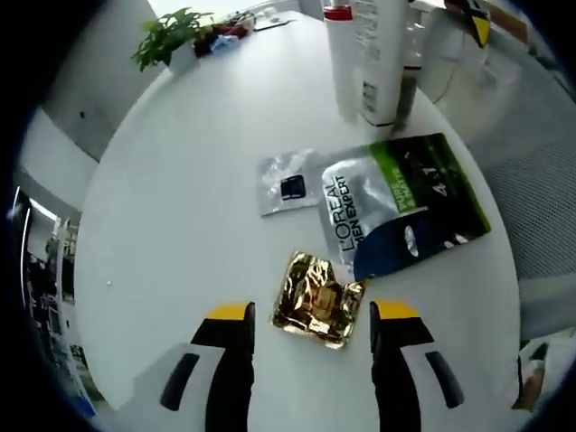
From the camera, how far is the crinkled gold sachet seen at <316, 300>?
=> 13.2 centimeters
What's the depth to point <343, 256>?
=> 13.7 centimeters
the depth at the white worktop seen at <179, 180>?
=> 23.0 centimeters
Q: distance between the white worktop seen at <179, 180> and the crinkled gold sachet seen at <316, 300>?
=> 22.6 centimeters
Calculate the distance from point <343, 256> to point <167, 158>.
=> 30.3 centimeters
In this image, is point <286, 118> over 37 centimeters away from the camera? (Y/N)
=> N
Which of point <408, 169> and point <202, 131> is the camera farther from?
=> point <202, 131>
Could you estimate how far point <167, 158> is from the camera?
=> 26.5 centimeters
